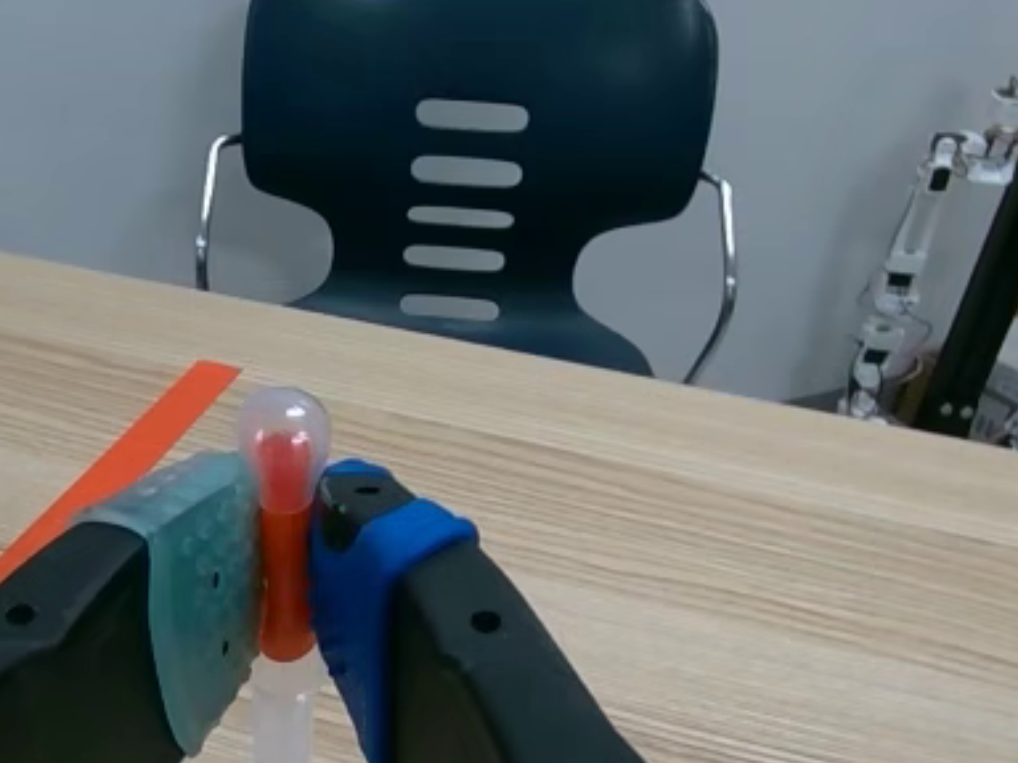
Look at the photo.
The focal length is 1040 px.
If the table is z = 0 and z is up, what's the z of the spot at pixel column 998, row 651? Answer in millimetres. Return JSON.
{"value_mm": 0}
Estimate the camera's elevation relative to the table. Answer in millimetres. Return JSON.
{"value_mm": 217}
